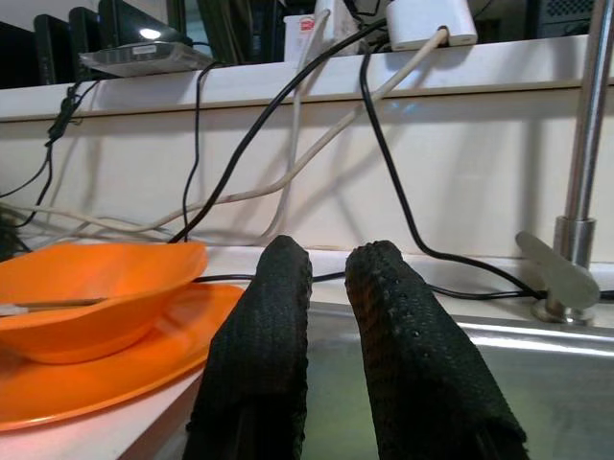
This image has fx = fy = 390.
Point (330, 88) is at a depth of 14.9 in.
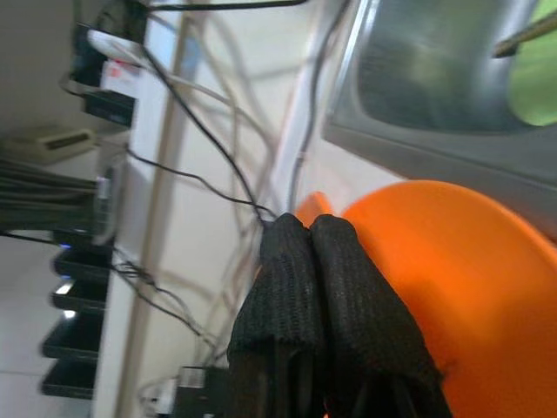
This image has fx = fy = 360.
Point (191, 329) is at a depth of 23.7 in.
